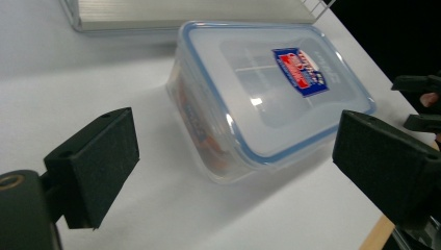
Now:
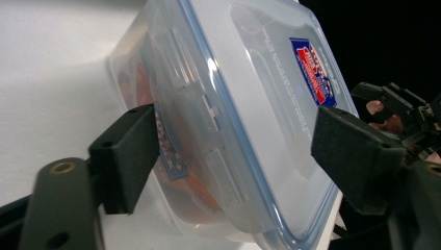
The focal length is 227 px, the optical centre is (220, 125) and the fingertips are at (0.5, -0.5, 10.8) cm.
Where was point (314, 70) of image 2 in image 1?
[299, 67]
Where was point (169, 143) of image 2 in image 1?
[195, 120]
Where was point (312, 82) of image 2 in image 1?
[293, 75]
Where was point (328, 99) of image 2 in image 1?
[314, 86]
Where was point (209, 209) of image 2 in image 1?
[219, 155]
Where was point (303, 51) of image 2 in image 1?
[287, 56]
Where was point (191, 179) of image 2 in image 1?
[208, 138]
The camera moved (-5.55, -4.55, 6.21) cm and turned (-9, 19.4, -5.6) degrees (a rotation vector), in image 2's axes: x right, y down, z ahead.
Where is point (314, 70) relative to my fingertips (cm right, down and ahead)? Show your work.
In image 1: (299, 67)
Lens distortion: small
Without the rotation = (299, 67) rotated by (9, -19.4, 5.6) degrees = (228, 36)
Parallax in x = 228 - 314 = -86 px
Pixels from centre = 228 - 220 = 8 px
Depth = (focal length · move right - pixels from centre · move ahead) / parallax = (227 · (-5.55) - 8 · 6.21) / (-86) = (-1259.85 - 49.68) / (-86) = -1309.53 / (-86) = 15.2 cm
Right of the camera = (x - centre x) · depth / focal length = (314 - 220) · 15.2 / 227 = 6.3 cm
Down from the camera = (y - centre y) · depth / focal length = (70 - 125) · 15.2 / 227 = -3.7 cm
From the fingertips = (right, down, depth) - fingertips = (6.3, -3.7, 15.2) - (0.5, -0.5, 10.8) = (5.8, -3.2, 4.4) cm
Between the fingers? no
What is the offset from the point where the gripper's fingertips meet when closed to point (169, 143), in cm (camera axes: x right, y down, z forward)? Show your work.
In image 1: (195, 120)
Lens distortion: small
Without the rotation = (195, 120) rotated by (9, -19.4, 5.6) degrees = (112, 74)
Parallax in y = 74 - 143 = -69 px
Pixels from centre = 74 - 125 = -51 px
Depth = (focal length · move down - pixels from centre · move ahead) / parallax = (227 · (-4.55) - (-51) · 6.21) / (-69) = (-1032.85 - (-316.71)) / (-69) = -716.14 / (-69) = 10.4 cm
Right of the camera = (x - centre x) · depth / focal length = (169 - 220) · 10.4 / 227 = -2.3 cm
Down from the camera = (y - centre y) · depth / focal length = (143 - 125) · 10.4 / 227 = 0.8 cm
From the fingertips = (right, down, depth) - fingertips = (-2.3, 0.8, 10.4) - (0.5, -0.5, 10.8) = (-2.8, 1.3, -0.4) cm
Between the fingers? maybe
